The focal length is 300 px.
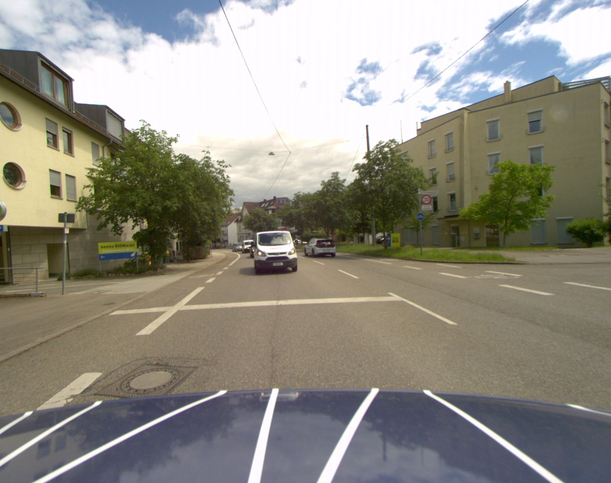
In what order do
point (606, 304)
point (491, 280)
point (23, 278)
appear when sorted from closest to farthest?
point (606, 304) < point (491, 280) < point (23, 278)

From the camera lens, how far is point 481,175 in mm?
27843

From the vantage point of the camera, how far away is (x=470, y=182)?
28.0 meters

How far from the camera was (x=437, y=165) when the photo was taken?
1239 inches

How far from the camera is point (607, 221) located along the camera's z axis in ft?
73.2

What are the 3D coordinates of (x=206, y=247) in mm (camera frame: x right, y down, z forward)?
(-12758, 700, 36388)

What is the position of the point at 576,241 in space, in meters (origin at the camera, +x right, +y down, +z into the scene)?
(20.74, -0.02, 25.27)

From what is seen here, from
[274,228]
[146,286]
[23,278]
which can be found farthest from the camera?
[274,228]

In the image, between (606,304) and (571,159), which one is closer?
(606,304)

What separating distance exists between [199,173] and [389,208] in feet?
49.9

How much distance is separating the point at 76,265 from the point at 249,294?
47.6 ft

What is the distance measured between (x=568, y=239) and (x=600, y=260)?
1434 centimetres

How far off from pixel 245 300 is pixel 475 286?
7019 millimetres

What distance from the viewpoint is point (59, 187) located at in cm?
1530

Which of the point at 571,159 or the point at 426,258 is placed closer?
the point at 426,258

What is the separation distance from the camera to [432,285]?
32.9 ft

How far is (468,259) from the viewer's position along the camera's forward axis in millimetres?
15416

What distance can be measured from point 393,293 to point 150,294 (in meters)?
8.17

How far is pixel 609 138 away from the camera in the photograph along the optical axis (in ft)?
88.0

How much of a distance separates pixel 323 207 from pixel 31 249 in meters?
27.7

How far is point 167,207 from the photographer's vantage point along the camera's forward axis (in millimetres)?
14901

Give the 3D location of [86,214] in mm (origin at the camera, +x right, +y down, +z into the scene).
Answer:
(-14097, -1709, 17464)

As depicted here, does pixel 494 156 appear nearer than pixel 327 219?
Yes
